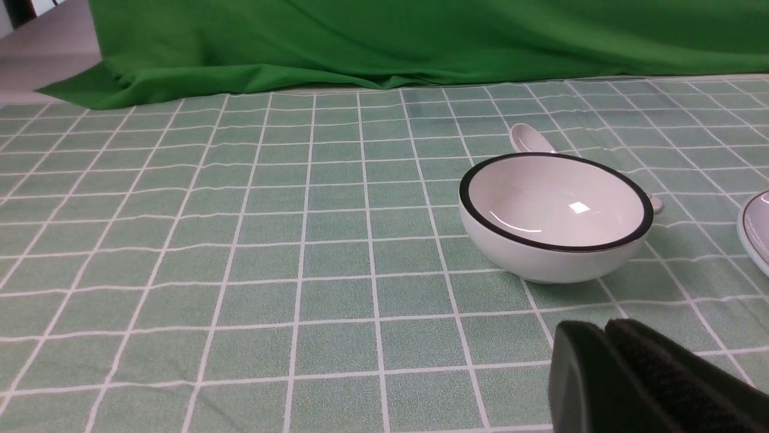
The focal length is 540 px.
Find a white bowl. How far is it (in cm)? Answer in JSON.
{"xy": [555, 210], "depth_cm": 36.4}
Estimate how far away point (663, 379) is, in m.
0.091
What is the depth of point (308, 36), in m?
0.597
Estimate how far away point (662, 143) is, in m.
0.502
